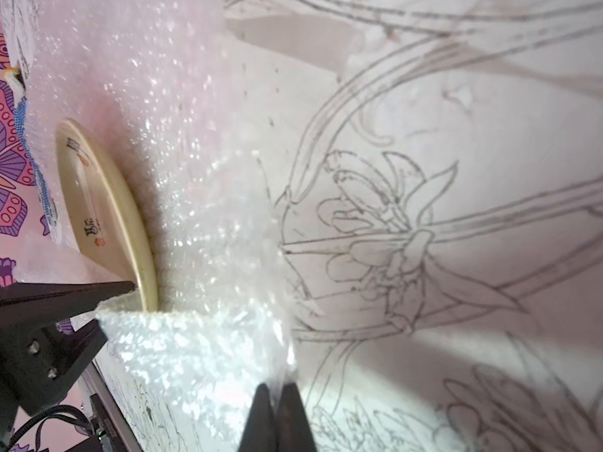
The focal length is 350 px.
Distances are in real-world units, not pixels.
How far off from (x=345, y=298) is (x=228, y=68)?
0.264 feet

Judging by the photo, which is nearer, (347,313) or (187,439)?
(347,313)

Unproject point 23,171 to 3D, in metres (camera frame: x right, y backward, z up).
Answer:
(-0.523, -0.623, 0.095)

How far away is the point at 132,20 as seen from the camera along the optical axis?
152mm

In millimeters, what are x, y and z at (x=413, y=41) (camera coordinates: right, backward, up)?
(23, -73, 36)

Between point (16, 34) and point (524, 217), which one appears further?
point (16, 34)

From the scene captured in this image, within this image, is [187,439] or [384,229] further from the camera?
[187,439]

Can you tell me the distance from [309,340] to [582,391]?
2.82 inches

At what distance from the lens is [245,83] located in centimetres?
11.4

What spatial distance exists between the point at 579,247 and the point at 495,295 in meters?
0.017

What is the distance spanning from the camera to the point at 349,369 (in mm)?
111

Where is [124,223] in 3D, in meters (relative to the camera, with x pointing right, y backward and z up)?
(-0.094, -0.180, 0.002)

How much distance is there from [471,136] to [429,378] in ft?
0.180

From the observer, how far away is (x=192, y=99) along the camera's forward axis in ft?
0.436

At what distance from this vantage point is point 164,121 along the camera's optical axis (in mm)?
151

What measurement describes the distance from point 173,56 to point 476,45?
11.4 centimetres

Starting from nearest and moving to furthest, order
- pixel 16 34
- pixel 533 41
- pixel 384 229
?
pixel 533 41
pixel 384 229
pixel 16 34

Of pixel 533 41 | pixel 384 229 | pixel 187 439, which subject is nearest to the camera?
pixel 533 41

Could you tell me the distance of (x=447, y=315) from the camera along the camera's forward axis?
3.29 inches

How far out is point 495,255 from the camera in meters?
0.073

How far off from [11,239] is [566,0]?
2.671 feet

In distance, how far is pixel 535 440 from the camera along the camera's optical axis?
0.077 meters

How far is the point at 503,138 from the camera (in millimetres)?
67
